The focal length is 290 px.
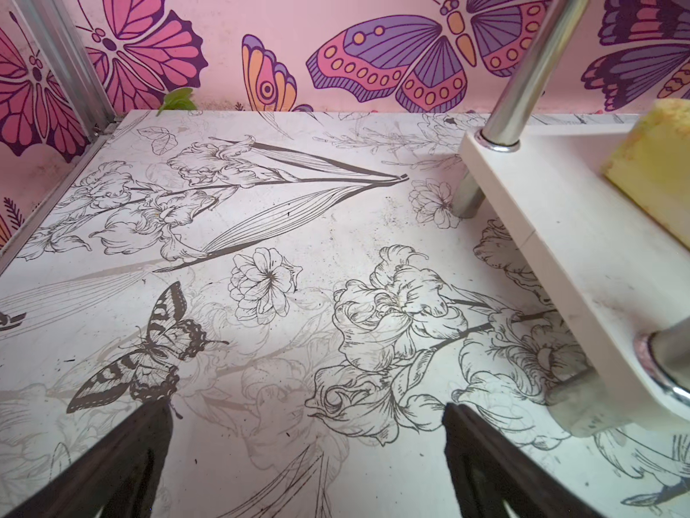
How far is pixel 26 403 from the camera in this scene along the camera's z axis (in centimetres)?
14.3

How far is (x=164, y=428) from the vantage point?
3.68 inches

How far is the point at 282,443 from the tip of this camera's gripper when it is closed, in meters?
0.073

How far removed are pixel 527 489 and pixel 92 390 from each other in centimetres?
20.4

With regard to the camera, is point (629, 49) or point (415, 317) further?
point (629, 49)

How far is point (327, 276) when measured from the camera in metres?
0.220

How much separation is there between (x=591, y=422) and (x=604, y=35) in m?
0.425

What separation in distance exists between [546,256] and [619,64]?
1.314 feet

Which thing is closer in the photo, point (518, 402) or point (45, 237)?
point (518, 402)

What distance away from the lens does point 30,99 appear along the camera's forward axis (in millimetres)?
288

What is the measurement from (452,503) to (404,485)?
0.022 meters

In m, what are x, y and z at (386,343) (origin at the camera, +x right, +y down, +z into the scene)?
(0.025, 0.051, 0.193)

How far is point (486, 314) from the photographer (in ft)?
0.704

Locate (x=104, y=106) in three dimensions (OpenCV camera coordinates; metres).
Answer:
(-0.337, -0.201, 0.363)

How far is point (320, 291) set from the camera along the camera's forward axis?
0.693 ft

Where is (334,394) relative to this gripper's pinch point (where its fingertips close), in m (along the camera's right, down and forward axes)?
(0.005, 0.025, 0.075)

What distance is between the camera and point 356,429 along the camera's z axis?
161mm

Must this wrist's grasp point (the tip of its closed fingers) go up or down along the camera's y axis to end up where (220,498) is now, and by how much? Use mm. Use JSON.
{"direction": "down", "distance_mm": 59}

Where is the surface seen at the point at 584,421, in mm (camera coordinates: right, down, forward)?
(118, 76, 163)

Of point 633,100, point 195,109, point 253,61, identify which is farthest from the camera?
point 633,100

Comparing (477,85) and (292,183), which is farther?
(477,85)

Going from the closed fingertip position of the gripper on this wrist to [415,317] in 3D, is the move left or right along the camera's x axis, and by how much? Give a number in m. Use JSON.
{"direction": "right", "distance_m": 0.059}

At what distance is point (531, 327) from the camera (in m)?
0.212

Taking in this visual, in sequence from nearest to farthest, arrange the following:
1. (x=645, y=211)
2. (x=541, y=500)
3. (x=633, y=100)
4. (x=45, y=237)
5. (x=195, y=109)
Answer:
(x=541, y=500)
(x=645, y=211)
(x=45, y=237)
(x=195, y=109)
(x=633, y=100)

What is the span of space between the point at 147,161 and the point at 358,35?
0.280 meters

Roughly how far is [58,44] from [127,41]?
78 millimetres

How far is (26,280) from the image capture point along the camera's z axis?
0.186m
